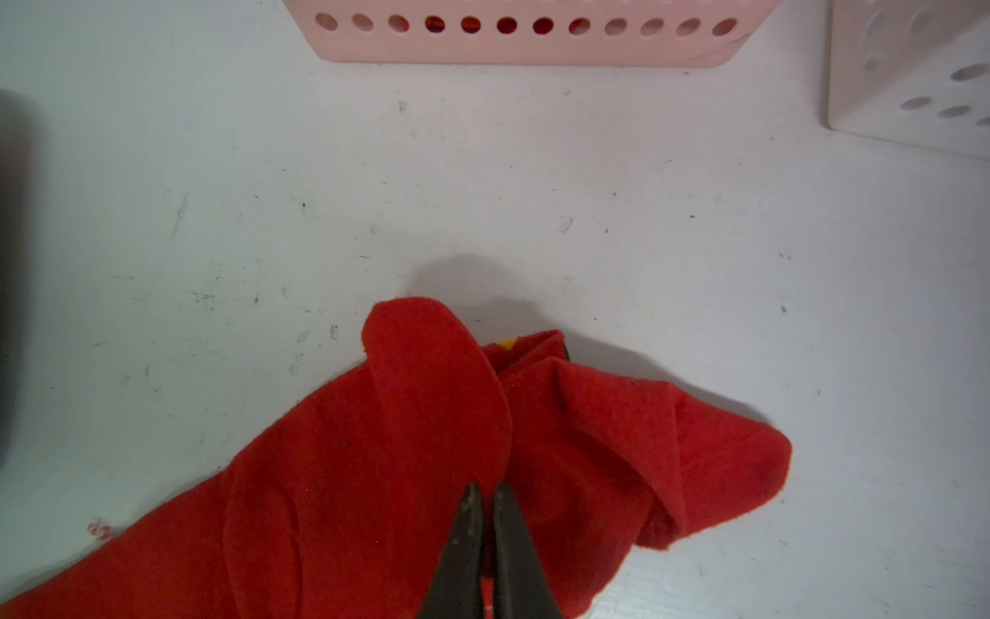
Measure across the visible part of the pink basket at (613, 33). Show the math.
True size ≈ 18.7 cm
Edge pixels: (303, 33), (751, 33)
Apparent size = 751 − 303 = 448 px
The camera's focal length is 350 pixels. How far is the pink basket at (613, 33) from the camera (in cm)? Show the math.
Distance from the camera = focal length × true size ÷ apparent size = 350 × 18.7 ÷ 448 = 14.6 cm
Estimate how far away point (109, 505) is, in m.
0.14
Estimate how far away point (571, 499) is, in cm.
10.8
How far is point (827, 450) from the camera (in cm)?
13.8
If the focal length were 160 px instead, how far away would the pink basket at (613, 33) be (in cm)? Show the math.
Distance from the camera = focal length × true size ÷ apparent size = 160 × 18.7 ÷ 448 = 6.7 cm
